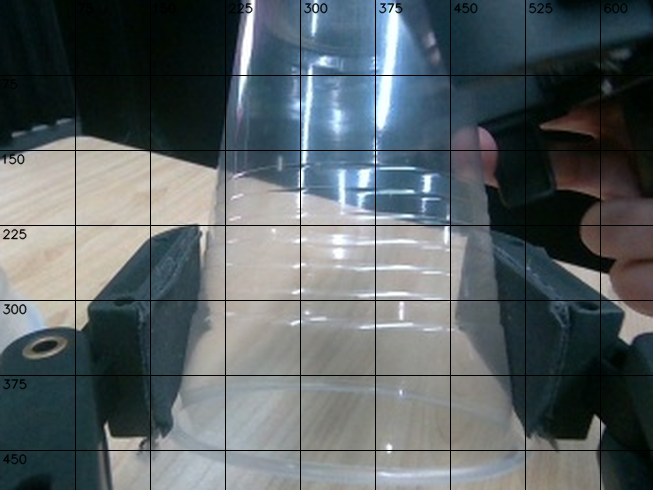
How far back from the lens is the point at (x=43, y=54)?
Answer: 1.82 m
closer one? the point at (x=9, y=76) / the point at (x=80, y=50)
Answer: the point at (x=80, y=50)
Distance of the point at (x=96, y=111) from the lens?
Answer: 1.31 m
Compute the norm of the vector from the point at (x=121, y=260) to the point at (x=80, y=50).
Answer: 1.22 m
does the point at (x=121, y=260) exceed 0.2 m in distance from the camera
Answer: yes
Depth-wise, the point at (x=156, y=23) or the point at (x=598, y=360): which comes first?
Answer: the point at (x=598, y=360)
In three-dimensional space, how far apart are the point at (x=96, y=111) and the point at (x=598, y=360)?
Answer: 1.52 m
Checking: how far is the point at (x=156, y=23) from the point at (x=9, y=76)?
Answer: 1.09 m
